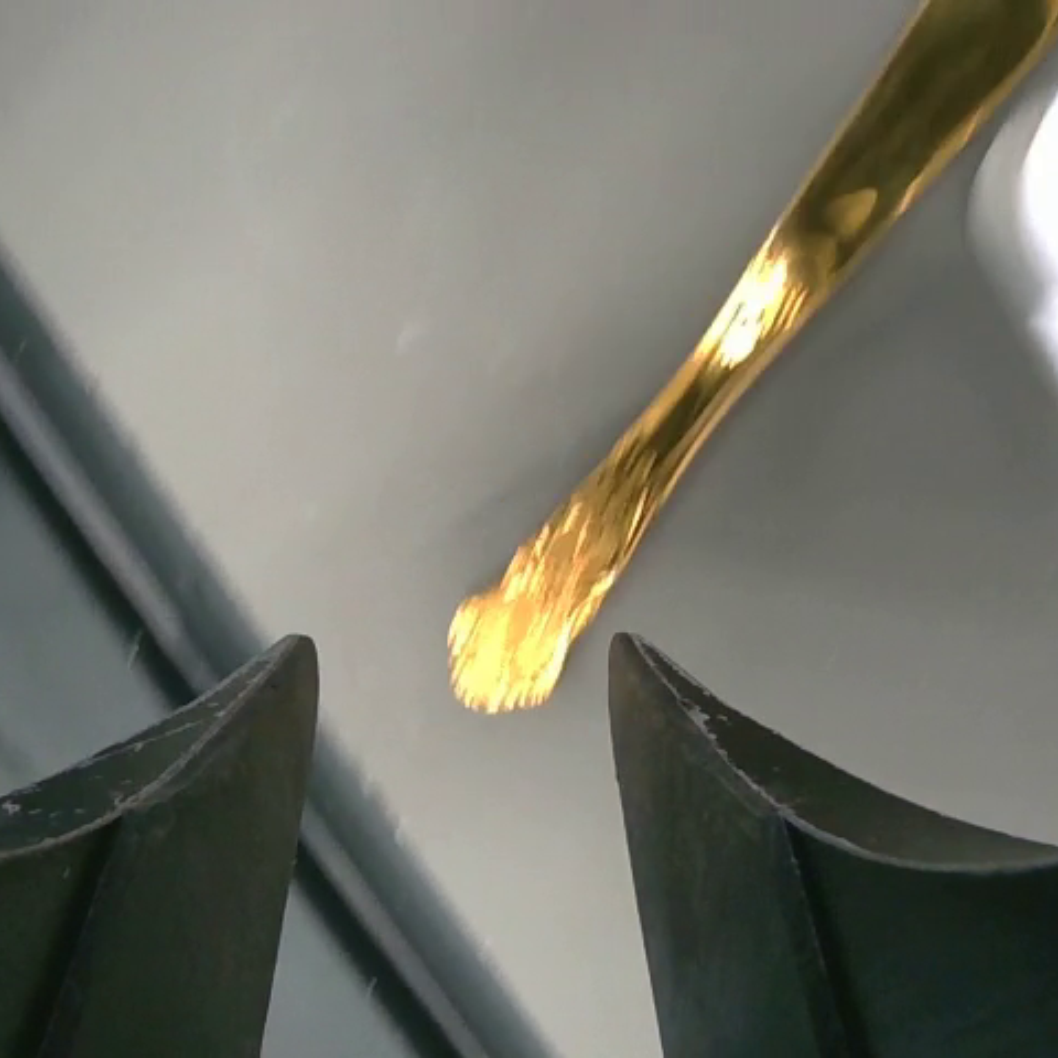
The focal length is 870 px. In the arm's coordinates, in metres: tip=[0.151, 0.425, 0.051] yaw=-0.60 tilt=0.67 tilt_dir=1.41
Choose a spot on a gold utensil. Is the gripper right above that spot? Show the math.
Gold utensil: at (964, 54)
Going straight down, the gripper lands at: (519, 586)
Error right in the image ~ 0.070 m
Error up in the image ~ 0.096 m
Image right, in the arm's axes = (cos(yaw), sin(yaw)) = (cos(-0.60), sin(-0.60)) = (0.825, -0.565)
Image up, in the arm's axes = (-sin(yaw), cos(yaw)) = (0.565, 0.825)
Move = error right * image right + error up * image up = 0.070 * (0.825, -0.565) + 0.096 * (0.565, 0.825) = (0.112, 0.040) m
Goal = tip + move = (0.151, 0.425) + (0.112, 0.040) = (0.263, 0.465) m
Length of the move = sqrt(0.112**2 + 0.040**2) = 0.119 m
Lined up (within 0.02 m)? 0.119 >= 0.02, so no
